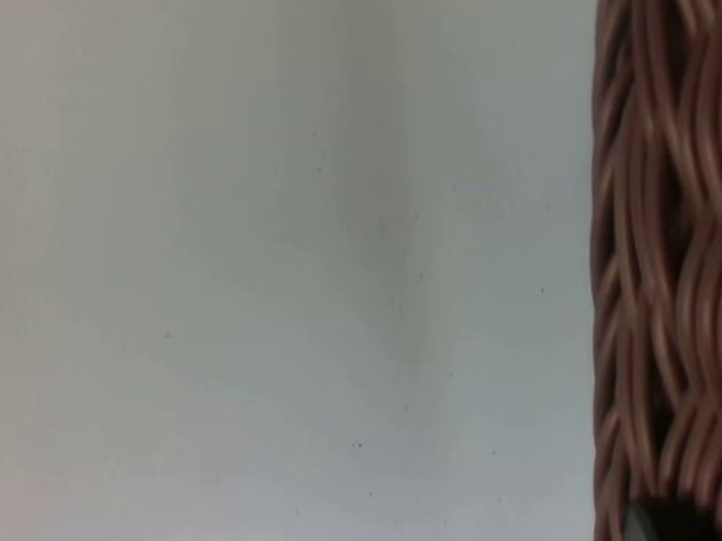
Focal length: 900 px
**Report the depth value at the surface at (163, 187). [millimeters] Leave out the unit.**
322

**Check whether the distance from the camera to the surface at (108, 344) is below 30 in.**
yes

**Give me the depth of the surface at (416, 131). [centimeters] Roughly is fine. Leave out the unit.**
37

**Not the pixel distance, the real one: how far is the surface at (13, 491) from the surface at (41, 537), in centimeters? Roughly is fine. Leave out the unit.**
2

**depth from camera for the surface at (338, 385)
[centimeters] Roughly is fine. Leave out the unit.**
35

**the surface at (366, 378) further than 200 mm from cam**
yes

